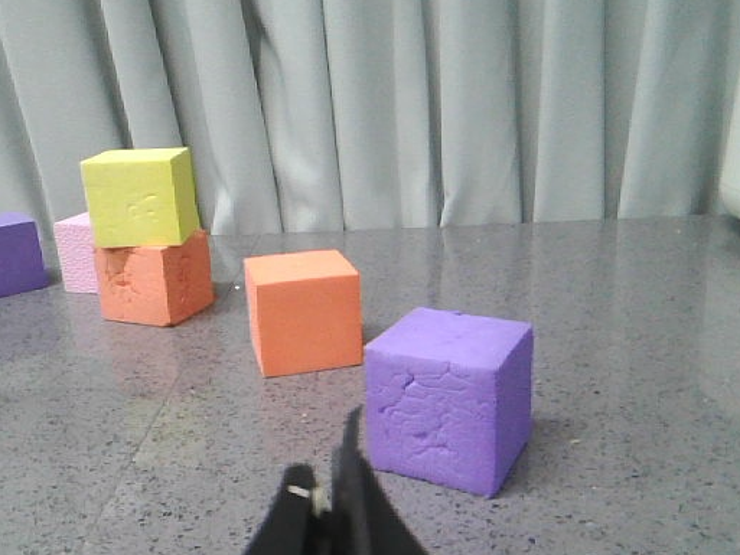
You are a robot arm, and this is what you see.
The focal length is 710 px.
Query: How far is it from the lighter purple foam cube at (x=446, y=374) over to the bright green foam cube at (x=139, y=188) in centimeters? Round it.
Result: 28
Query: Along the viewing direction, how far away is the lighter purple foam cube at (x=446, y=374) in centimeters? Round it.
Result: 29
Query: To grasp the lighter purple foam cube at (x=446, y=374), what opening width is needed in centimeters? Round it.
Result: 8
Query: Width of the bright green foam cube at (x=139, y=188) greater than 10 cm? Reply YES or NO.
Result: NO
